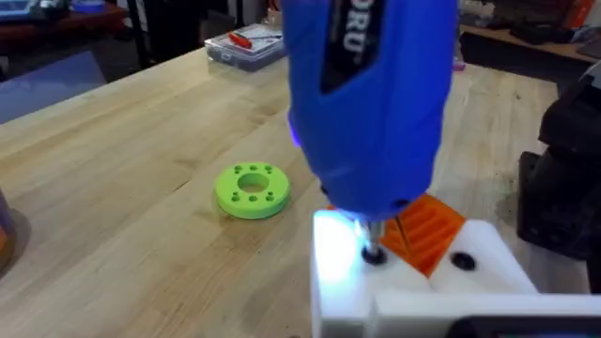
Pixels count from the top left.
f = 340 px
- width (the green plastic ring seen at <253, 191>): 8.6 centimetres
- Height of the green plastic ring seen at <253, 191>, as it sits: 2.0 centimetres
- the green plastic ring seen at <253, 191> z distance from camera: 42.1 centimetres
